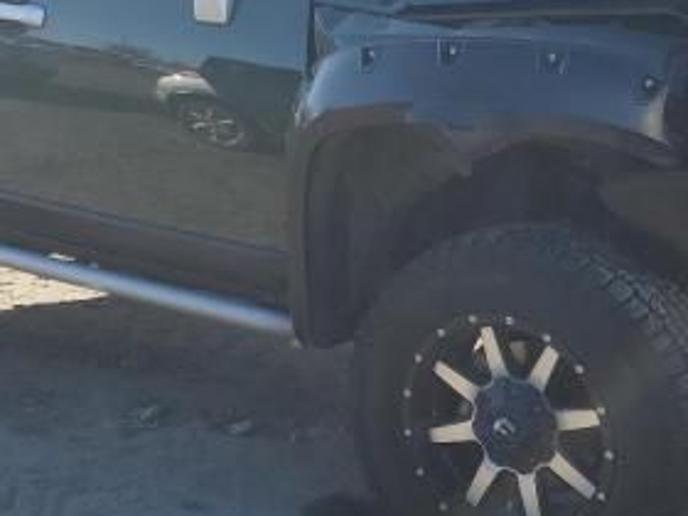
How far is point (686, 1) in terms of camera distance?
8.65 feet

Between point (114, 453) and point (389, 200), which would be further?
point (114, 453)

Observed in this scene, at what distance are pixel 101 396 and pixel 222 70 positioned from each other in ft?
5.15

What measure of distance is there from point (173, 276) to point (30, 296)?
225 cm

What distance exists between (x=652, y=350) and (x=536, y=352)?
33cm

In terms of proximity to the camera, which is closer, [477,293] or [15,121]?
[477,293]

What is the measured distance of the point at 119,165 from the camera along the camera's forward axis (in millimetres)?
3703

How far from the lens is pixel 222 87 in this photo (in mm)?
3383

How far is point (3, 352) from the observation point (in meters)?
4.94

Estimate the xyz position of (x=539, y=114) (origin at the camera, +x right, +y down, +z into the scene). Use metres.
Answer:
(0.43, -0.32, 2.72)

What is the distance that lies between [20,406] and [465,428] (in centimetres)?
195

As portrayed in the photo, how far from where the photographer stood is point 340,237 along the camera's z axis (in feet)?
10.9

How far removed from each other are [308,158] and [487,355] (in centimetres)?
68

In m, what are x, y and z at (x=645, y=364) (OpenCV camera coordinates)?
(0.64, 0.23, 2.64)

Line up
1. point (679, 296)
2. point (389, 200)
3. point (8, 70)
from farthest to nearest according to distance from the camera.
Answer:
1. point (8, 70)
2. point (389, 200)
3. point (679, 296)

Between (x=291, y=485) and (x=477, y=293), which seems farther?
(x=291, y=485)

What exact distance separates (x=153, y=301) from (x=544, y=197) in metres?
1.23

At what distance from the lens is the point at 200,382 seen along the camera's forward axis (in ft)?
15.2

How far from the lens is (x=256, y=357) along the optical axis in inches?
195

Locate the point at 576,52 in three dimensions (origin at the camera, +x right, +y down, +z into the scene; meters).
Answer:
(0.51, -0.45, 2.69)

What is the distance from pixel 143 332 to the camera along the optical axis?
523 cm

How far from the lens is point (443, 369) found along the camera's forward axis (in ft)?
9.84

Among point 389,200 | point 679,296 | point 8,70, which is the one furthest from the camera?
point 8,70
